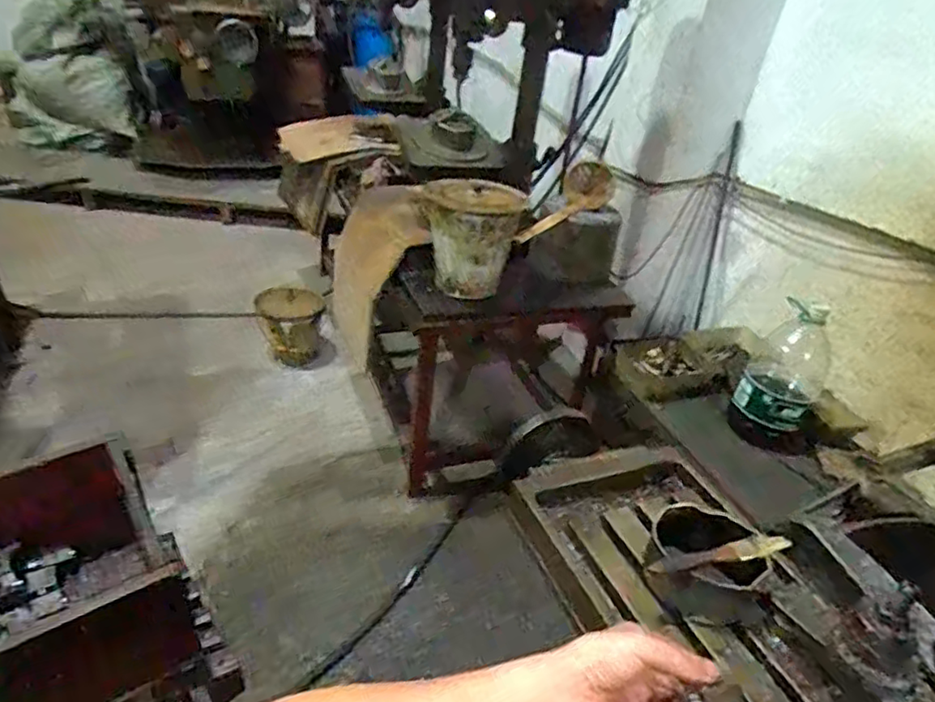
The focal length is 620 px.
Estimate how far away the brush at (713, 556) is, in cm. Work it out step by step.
Edge pixels: (648, 567), (791, 541)
Real size across the line of sight ≈ 13.9 cm
Size in the image = sqrt((791 - 648)^2 + (567 - 541)^2) = 145 px
Distance = focal length * real size / size in the image = 620 * 13.9 / 145 = 59.4 cm
